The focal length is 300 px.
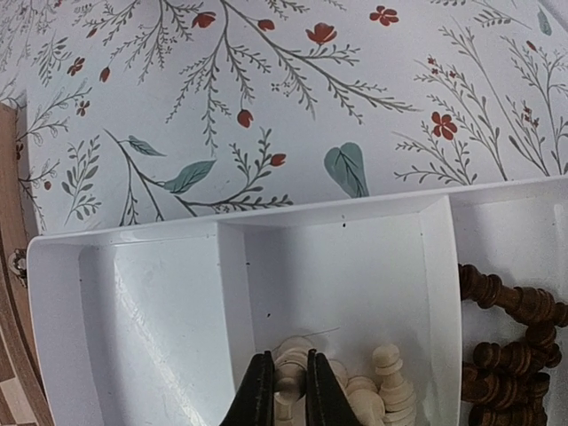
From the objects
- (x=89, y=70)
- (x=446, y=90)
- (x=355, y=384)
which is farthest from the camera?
(x=89, y=70)

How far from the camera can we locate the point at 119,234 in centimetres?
11.8

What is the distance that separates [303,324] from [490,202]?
10.3 centimetres

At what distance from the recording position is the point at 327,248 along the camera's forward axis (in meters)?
0.127

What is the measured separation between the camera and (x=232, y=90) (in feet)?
0.478

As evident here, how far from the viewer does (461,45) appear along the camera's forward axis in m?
0.134

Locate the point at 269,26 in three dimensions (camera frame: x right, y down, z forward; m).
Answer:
(-0.009, -0.105, 0.150)

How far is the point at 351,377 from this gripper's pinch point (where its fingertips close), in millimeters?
42

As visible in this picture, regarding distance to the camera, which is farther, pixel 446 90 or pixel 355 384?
pixel 446 90

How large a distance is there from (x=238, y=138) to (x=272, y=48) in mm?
55

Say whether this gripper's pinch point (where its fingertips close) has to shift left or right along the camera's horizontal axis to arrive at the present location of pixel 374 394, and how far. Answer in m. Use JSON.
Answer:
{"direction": "right", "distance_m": 0.034}

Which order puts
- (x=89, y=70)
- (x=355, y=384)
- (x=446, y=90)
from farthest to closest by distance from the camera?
1. (x=89, y=70)
2. (x=446, y=90)
3. (x=355, y=384)

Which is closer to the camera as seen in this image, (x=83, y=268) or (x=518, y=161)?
(x=518, y=161)

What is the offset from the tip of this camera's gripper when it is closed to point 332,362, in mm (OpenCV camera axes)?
(19, 12, 24)

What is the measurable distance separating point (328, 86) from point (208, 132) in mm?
64

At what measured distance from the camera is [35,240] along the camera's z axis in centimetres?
10.8

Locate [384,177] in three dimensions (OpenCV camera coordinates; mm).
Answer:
(44, -15, 130)

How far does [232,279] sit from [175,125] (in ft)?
0.289

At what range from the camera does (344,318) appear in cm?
12.2

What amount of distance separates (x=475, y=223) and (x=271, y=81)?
12.1 cm

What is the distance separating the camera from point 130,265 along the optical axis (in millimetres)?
138

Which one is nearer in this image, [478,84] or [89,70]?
[478,84]

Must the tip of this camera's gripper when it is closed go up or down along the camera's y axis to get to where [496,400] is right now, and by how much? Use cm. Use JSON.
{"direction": "down", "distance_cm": 3.1}

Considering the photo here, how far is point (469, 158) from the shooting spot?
125 millimetres

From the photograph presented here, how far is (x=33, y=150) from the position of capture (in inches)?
6.42

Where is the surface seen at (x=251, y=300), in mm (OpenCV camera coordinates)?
(-15, 39, 128)

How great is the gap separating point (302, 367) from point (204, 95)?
0.134 meters
